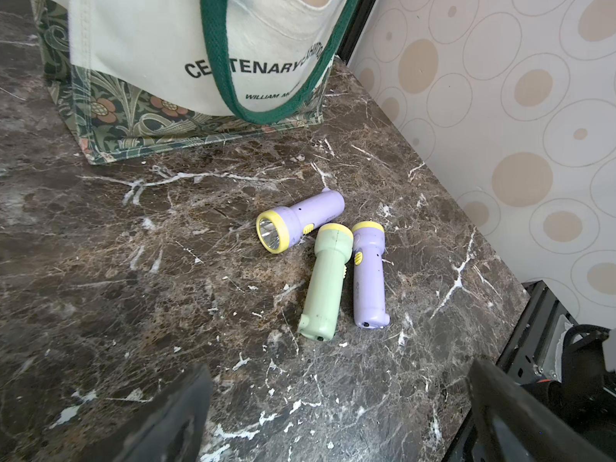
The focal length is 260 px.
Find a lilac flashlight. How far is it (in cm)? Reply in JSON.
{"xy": [369, 297], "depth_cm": 29.0}
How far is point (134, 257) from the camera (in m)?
0.238
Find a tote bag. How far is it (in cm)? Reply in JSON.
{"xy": [166, 73], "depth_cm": 22.4}
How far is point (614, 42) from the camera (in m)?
0.393
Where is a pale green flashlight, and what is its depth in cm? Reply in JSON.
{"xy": [333, 245], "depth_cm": 29.5}
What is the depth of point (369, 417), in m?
0.258
